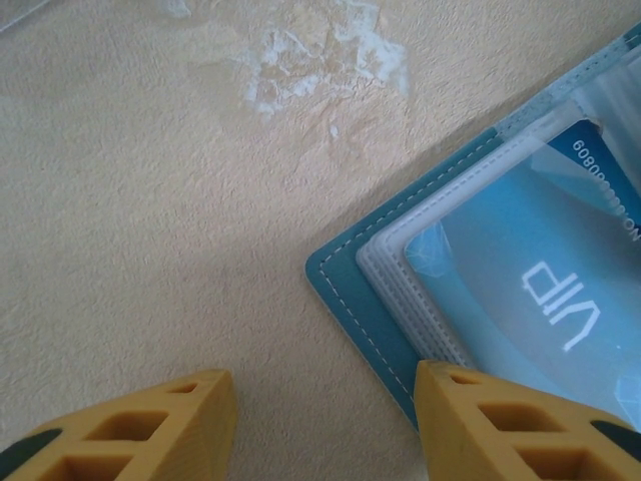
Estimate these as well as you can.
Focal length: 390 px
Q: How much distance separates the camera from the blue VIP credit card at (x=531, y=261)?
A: about 0.087 m
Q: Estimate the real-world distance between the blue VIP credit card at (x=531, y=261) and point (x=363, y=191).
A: about 0.042 m
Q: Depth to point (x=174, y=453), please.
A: about 0.061 m
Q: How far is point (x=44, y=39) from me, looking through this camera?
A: about 0.093 m
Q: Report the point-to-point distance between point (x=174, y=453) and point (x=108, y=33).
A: about 0.094 m
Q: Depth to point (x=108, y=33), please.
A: about 0.094 m
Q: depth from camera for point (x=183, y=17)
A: about 0.095 m
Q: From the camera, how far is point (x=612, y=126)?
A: about 0.096 m
